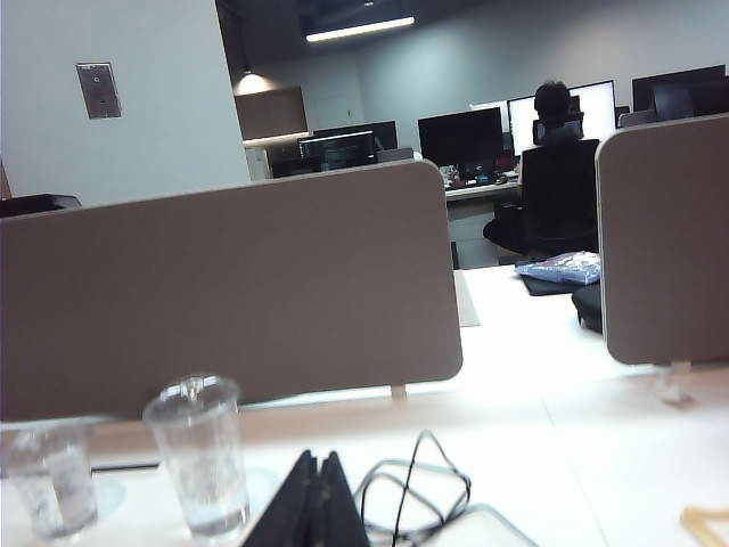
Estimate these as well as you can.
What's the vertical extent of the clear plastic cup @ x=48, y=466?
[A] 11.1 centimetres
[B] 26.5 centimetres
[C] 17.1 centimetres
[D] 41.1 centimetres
A

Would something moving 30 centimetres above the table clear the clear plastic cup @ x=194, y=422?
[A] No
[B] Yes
B

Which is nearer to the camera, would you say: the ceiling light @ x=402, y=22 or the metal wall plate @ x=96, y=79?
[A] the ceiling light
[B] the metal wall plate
B

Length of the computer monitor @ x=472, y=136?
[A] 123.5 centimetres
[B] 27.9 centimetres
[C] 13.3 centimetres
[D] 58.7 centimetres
D

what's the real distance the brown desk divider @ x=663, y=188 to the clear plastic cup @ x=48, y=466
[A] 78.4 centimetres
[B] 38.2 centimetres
A

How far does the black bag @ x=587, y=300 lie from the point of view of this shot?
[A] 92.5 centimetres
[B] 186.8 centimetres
A

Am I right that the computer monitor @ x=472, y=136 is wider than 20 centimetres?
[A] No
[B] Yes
B

